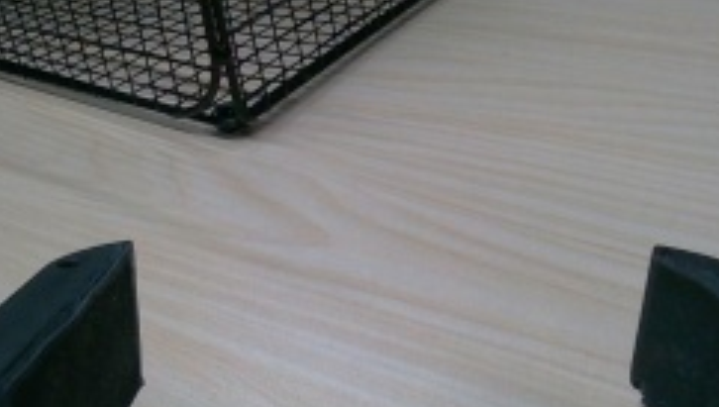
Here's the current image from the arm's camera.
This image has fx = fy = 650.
> Work out how far the surface at [286, 152] is from the camera's viewpoint.
0.246 meters.
> What is the distance between the camera and the surface at [681, 31]?
It's 0.307 meters away.
> checking depth order, the surface at [375, 292] or the surface at [438, 84] nearer the camera?
The surface at [375, 292] is closer to the camera.
> Estimate the camera's range to the surface at [155, 265].
Estimated at 0.198 meters.
> Calculate the distance from the surface at [155, 265] to the surface at [221, 135].
Looks like 0.079 meters.
